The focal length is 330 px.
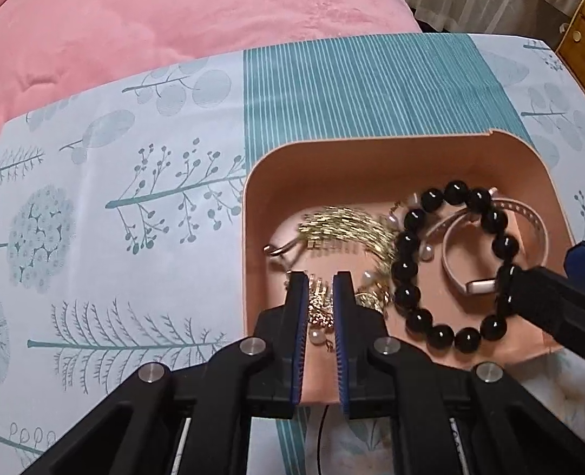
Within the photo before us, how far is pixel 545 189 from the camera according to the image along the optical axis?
0.156 meters

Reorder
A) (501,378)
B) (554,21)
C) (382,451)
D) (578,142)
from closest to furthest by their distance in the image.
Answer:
1. (501,378)
2. (382,451)
3. (578,142)
4. (554,21)

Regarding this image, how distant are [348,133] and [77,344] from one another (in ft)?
0.791

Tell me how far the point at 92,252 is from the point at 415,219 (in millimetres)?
214

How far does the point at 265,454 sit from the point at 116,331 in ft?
0.377

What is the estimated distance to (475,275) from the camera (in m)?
0.183

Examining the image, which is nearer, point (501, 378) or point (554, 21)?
point (501, 378)

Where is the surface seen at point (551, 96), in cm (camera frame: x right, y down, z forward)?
(25.5, -13.1, 23.3)

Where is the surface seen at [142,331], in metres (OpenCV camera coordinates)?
(-0.092, 0.060, 0.185)

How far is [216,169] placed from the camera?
221mm

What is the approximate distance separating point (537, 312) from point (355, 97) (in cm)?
20.7

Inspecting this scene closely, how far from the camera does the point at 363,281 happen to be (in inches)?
7.30

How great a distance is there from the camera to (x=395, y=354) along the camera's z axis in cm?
7.7

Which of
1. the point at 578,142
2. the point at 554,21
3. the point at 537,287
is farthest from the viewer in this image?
the point at 554,21

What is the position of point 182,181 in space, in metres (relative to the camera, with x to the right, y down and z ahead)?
(-0.077, -0.037, 0.220)

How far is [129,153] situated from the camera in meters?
0.231

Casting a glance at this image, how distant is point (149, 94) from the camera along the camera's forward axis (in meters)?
0.253

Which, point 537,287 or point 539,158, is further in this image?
point 539,158

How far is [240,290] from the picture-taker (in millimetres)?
192

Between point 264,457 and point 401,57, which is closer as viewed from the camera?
point 264,457

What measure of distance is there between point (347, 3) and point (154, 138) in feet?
1.477

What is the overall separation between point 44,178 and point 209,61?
0.184 metres

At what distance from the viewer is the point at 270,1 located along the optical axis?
0.485 m
